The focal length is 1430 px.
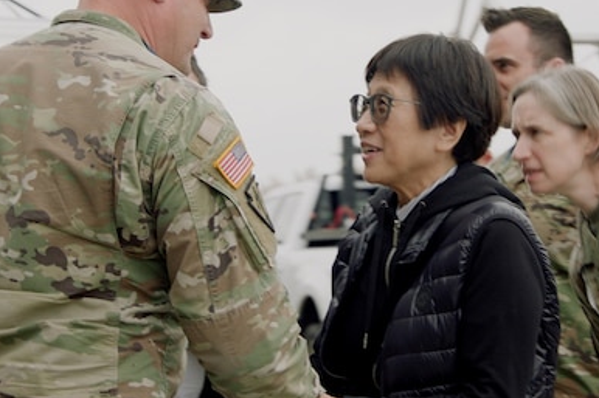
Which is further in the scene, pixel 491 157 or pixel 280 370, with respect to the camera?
pixel 491 157

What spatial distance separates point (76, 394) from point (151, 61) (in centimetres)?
61

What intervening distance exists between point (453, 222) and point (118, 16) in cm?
83

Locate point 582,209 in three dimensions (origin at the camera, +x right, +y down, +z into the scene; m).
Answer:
(0.72, 0.03, 3.62)

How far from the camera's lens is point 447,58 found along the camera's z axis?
10.3 ft

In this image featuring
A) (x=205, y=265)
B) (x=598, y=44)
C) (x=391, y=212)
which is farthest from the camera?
(x=598, y=44)

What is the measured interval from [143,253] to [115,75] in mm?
317

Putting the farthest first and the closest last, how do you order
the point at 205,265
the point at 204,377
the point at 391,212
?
1. the point at 204,377
2. the point at 391,212
3. the point at 205,265

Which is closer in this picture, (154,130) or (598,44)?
(154,130)

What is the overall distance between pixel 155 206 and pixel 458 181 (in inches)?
33.3

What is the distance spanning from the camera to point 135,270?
2.53 metres

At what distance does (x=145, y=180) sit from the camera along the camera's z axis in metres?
2.47

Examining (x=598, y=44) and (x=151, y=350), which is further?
(x=598, y=44)

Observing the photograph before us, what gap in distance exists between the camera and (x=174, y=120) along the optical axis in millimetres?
2486

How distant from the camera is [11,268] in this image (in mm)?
2481

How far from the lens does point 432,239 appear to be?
3.00 m

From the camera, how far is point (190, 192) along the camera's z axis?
2.46 m

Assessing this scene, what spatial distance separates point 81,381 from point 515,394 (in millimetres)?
925

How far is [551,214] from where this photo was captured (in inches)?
163

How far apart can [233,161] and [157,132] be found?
15 centimetres

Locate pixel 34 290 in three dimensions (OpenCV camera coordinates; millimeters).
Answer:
(-456, 158, 2474)

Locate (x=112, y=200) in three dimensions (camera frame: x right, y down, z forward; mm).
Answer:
(-324, 3, 2488)

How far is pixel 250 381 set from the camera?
8.43ft
